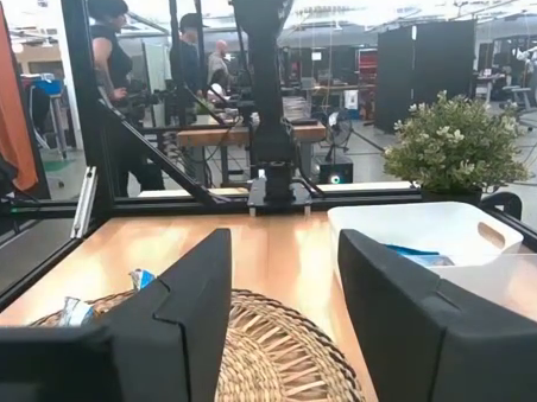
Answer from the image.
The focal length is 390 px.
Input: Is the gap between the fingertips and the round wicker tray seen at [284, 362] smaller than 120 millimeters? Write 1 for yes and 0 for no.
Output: 0
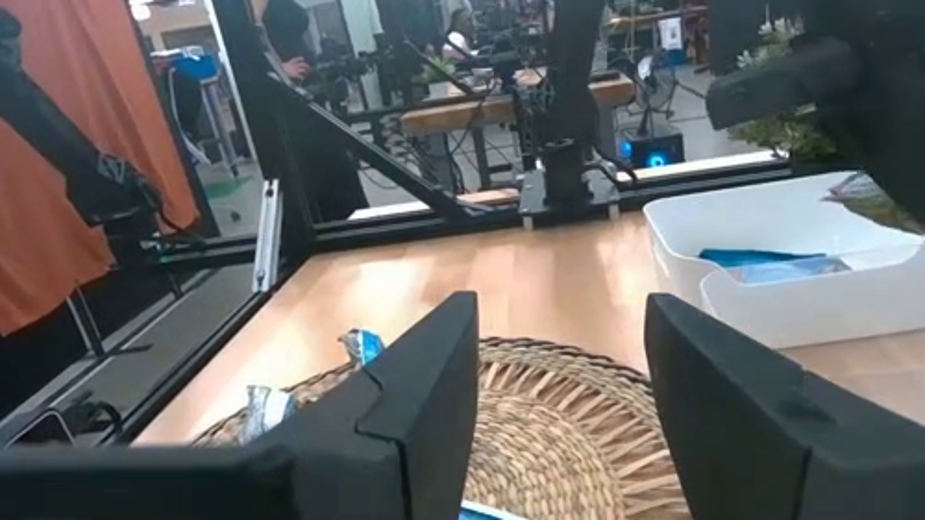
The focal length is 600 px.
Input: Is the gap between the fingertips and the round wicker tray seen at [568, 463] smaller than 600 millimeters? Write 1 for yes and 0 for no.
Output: 1
